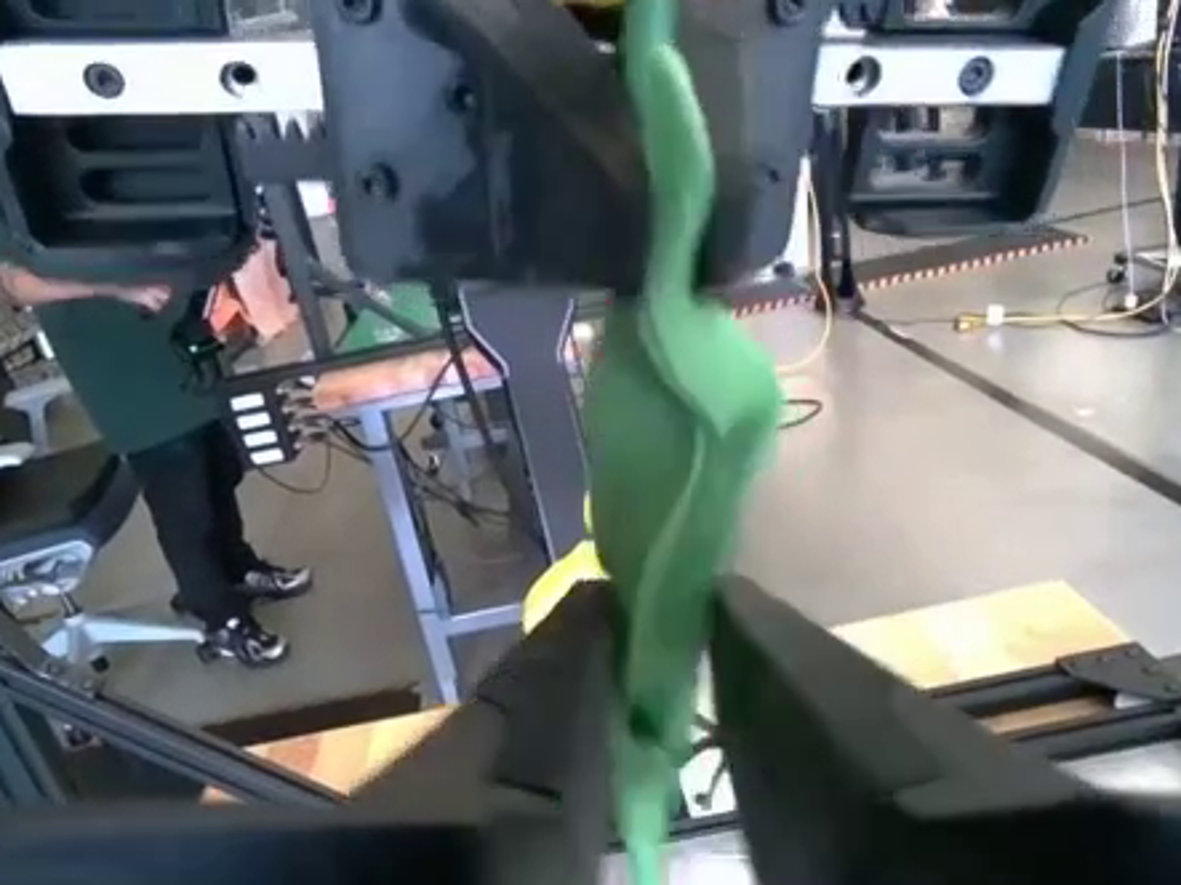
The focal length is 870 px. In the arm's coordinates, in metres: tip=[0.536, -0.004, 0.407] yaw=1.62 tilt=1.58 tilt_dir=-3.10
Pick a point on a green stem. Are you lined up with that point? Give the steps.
Green stem: at (659, 510)
Where the gripper would land if lowered vertically: (643, 623)
Error right in the image ~ 0.004 m
Error up in the image ~ -0.004 m
Image right, in the arm's axes = (cos(yaw), sin(yaw)) = (cos(1.62), sin(1.62)) = (-0.049, 0.999)
Image up, in the arm's axes = (-sin(yaw), cos(yaw)) = (-0.999, -0.049)
Move = error right * image right + error up * image up = 0.004 * (-0.049, 0.999) + (-0.004) * (-0.999, -0.049) = (0.004, 0.004) m
Goal = tip + move = (0.536, -0.004) + (0.004, 0.004) = (0.540, 0.000) m
Length of the move = sqrt(0.004**2 + 0.004**2) = 0.006 m
Lined up (within 0.02 m)? 0.006 < 0.02, so yes
